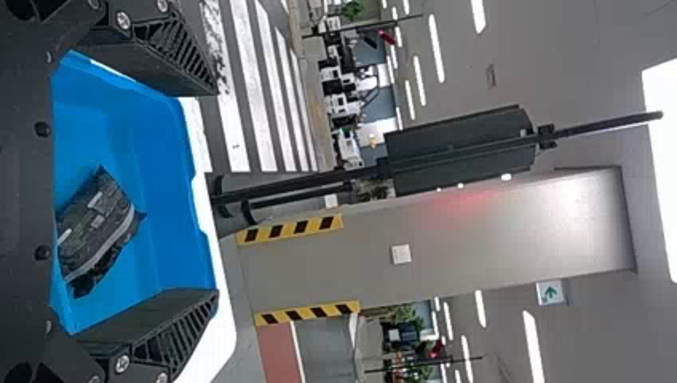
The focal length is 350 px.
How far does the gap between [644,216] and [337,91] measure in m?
8.546

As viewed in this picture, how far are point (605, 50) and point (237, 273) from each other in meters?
2.929

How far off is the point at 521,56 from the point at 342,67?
7.301 m

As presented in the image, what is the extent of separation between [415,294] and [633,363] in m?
1.684

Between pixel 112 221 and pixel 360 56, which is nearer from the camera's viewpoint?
pixel 112 221

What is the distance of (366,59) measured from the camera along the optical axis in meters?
10.351

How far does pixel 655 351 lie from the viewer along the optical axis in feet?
7.526

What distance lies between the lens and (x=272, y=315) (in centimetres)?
257.0

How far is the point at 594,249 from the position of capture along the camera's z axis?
2339 millimetres

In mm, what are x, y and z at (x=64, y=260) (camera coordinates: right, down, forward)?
(-269, 68, 330)

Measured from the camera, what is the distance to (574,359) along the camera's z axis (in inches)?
132.92

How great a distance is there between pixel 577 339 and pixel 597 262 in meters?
1.373

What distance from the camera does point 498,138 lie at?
1.682m

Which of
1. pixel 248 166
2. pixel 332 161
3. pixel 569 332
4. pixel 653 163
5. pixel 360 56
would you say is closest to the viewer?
pixel 653 163

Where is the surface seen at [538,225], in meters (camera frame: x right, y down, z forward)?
(1.342, 0.248, 2.374)

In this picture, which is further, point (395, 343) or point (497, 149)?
point (395, 343)

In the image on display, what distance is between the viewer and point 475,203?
2.415 meters

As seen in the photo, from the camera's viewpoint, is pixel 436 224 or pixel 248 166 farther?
pixel 248 166

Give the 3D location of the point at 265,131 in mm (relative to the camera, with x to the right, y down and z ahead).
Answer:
(-845, -630, 3751)

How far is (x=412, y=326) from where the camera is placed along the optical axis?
9.016 m

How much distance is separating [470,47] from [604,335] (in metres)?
3.849

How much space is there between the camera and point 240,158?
2.927 metres

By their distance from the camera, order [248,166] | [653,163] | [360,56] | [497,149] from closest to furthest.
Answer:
[497,149] < [653,163] < [248,166] < [360,56]
